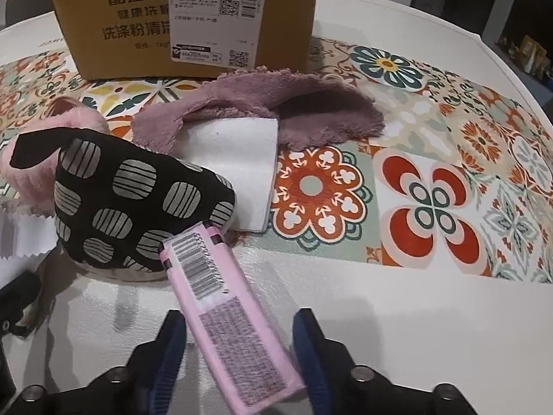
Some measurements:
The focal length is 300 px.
Prompt: To push the spotted pouch toward the pink tissue pack, which side of the spotted pouch does my hand go on, left or right, from the camera's view?
Response: Left

Prompt: To push the spotted pouch off the nearer of the photo's left and right edges, which side of it do I poke, left or right?
Response: Right

Prompt: Sliding a ruler held flat across the picture from its bottom edge upward, which of the spotted pouch or the pink tissue pack does the ruler reach first?
Response: The pink tissue pack

Prompt: With y growing downward, would a filter keeping objects whose y is greater than the y of the spotted pouch keep the pink tissue pack?
Response: Yes

